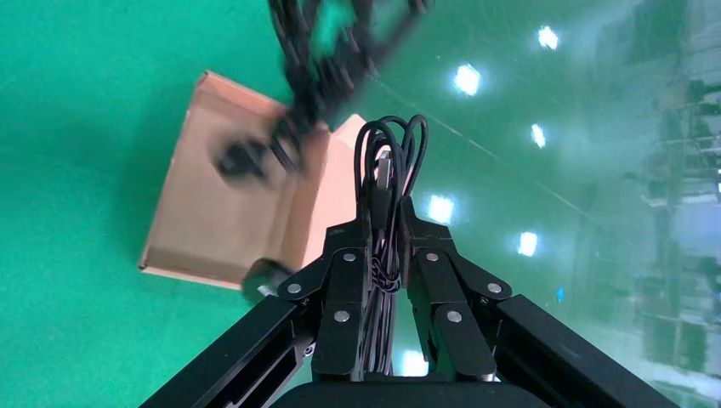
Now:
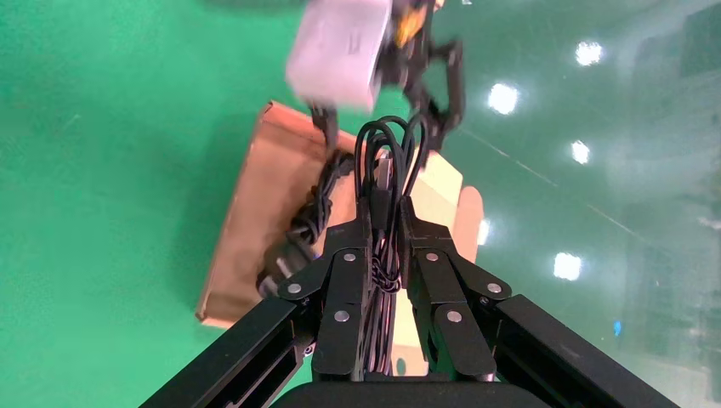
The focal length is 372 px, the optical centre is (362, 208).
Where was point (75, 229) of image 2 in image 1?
[6, 185]
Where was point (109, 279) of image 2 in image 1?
[44, 234]
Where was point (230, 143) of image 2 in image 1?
[168, 108]
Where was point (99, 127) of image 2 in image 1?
[30, 88]
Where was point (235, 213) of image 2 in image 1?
[173, 176]
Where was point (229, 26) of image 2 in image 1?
out of view
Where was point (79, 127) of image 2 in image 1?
[7, 87]
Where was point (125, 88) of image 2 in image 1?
[56, 51]
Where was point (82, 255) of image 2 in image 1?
[14, 211]
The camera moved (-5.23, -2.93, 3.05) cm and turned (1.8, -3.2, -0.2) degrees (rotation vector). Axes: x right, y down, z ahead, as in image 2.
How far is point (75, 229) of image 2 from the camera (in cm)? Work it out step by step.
In image 1: (6, 185)
Lens distortion: small
With the camera's turn undone = (6, 185) rotated by (-1.8, 3.2, 0.2) degrees = (44, 196)
Disparity in y = 196 − 229 = -33 px
Pixels from centre = 196 − 208 = -12 px
Depth = (focal length × move down − pixels from centre × move ahead) ÷ disparity = (372 × (-2.93) − (-12) × 3.05) ÷ (-33) = (-1089.96 − (-36.6)) ÷ (-33) = -1053.36 ÷ (-33) = 31.9 cm
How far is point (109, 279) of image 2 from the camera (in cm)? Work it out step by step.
In image 1: (44, 234)
Lens distortion: small
With the camera's turn undone = (44, 234) rotated by (-1.8, 3.2, 0.2) degrees = (78, 243)
Disparity in y = 243 − 279 = -36 px
Pixels from centre = 243 − 208 = 35 px
Depth = (focal length × move down − pixels from centre × move ahead) ÷ disparity = (372 × (-2.93) − 35 × 3.05) ÷ (-36) = (-1089.96 − 106.75) ÷ (-36) = -1196.71 ÷ (-36) = 33.2 cm
